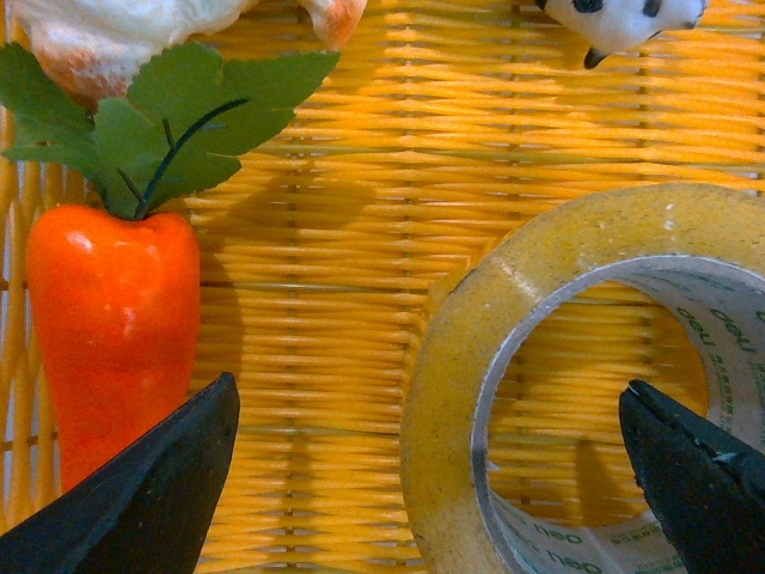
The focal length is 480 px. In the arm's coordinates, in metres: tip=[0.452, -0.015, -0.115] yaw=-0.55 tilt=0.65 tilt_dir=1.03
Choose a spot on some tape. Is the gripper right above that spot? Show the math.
Tape: pixel (460, 359)
Where the gripper would land: (423, 393)
Error right in the picture: about 0.006 m
Error up in the picture: about 0.007 m
Picture right, in the arm's axes = (cos(yaw), sin(yaw)) = (cos(-0.55), sin(-0.55)) = (0.853, -0.523)
Picture up, in the arm's axes = (-sin(yaw), cos(yaw)) = (0.523, 0.853)
Move = error right * picture right + error up * picture up = 0.006 * (0.853, -0.523) + 0.007 * (0.523, 0.853) = (0.009, 0.003) m
Target = tip + move = (0.452, -0.015) + (0.009, 0.003) = (0.461, -0.012) m
Length of the move = sqrt(0.009^2 + 0.003^2) = 0.009 m
Lined up (within 0.02 m)? 0.009 < 0.02, so yes
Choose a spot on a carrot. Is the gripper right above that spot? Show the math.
Carrot: pixel (115, 323)
Where the gripper would land: (423, 393)
Error right in the picture: about -0.072 m
Error up in the picture: about 0.014 m
Picture right, in the arm's axes = (cos(yaw), sin(yaw)) = (cos(-0.55), sin(-0.55)) = (0.853, -0.523)
Picture up, in the arm's axes = (-sin(yaw), cos(yaw)) = (0.523, 0.853)
Move = error right * picture right + error up * picture up = -0.072 * (0.853, -0.523) + 0.014 * (0.523, 0.853) = (-0.054, 0.050) m
Target = tip + move = (0.452, -0.015) + (-0.054, 0.050) = (0.398, 0.035) m
Length of the move = sqrt((-0.054)^2 + 0.050^2) = 0.074 m
Lined up (within 0.02 m)? 0.074 >= 0.02, so no
